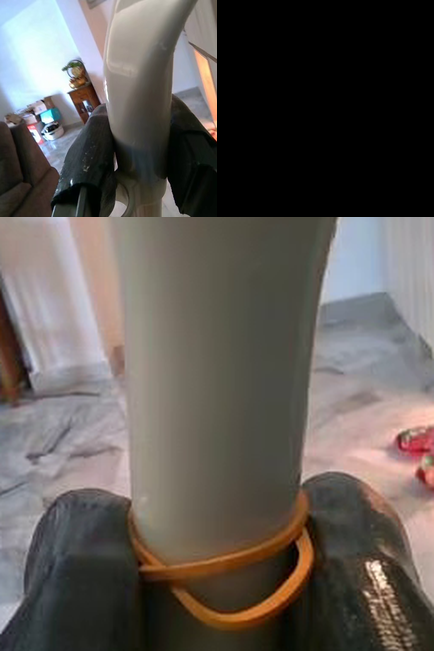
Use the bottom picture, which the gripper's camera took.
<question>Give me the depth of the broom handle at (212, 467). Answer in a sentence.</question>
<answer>It's roughly 72 mm from the lens.</answer>
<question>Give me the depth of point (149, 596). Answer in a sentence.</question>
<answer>It's roughly 78 mm from the lens.</answer>
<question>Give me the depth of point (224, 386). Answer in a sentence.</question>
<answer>It's roughly 69 mm from the lens.</answer>
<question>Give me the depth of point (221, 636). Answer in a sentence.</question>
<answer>It's roughly 80 mm from the lens.</answer>
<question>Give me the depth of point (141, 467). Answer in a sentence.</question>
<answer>It's roughly 78 mm from the lens.</answer>
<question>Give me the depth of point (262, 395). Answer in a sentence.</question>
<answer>It's roughly 72 mm from the lens.</answer>
